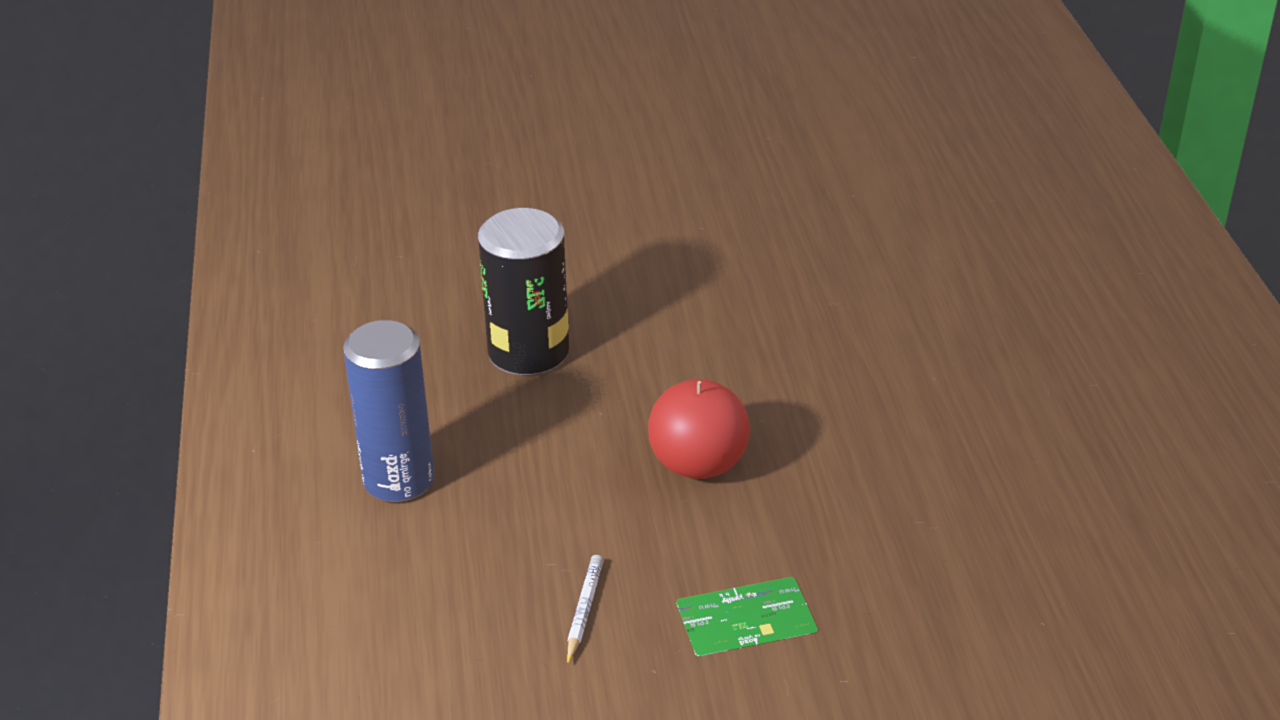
> Would you say the spot at pixel (726, 301) or the card at (746, 616) is farther from the camera?
A. the card at (746, 616)
B. the spot at pixel (726, 301)
B
> Say the depth of the pencil at (584, 604).
A. 0.45 m
B. 1.23 m
C. 0.75 m
B
> Please compute the straight-line distance between the card at (746, 616) and the pencil at (584, 604).
A. 0.11 m
B. 0.18 m
C. 0.30 m
D. 0.07 m
A
> Is the gap between the camera and the can at (524, 291) smaller than 0.7 m?
A. Yes
B. No
B
> Which object lies further away from the lens, the spot at pixel (1102, 48) or the spot at pixel (593, 556)?
A. the spot at pixel (1102, 48)
B. the spot at pixel (593, 556)
A
